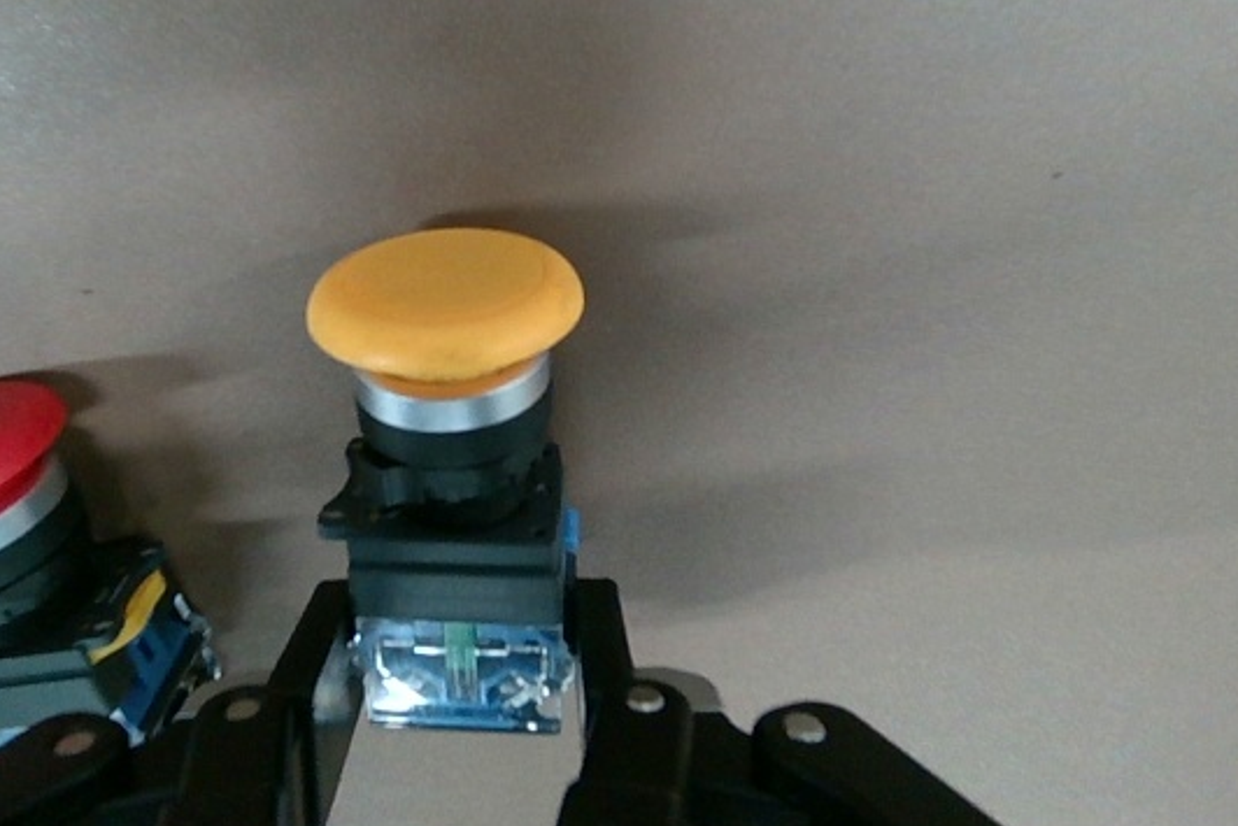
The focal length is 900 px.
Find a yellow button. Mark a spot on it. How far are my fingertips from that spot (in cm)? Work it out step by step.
Where the fingertips would meet: at (465, 627), depth ≈ 16.4 cm
Yellow button: at (438, 305), depth ≈ 12.7 cm
Ahead = object depth - fingertip depth = 12.7 - 16.4 = -3.7 cm
Right of the fingertips ≈ -0.1 cm
Down from the fingertips ≈ -5.9 cm
Straight-line distance = sqrt(ahead^2 + right^2 + down^2) = sqrt((-3.7)^2 + (-0.1)^2 + (-5.9)^2) = 7.0 cm
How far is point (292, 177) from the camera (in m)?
0.146
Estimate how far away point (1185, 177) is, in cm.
13.7
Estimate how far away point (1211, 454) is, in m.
0.155
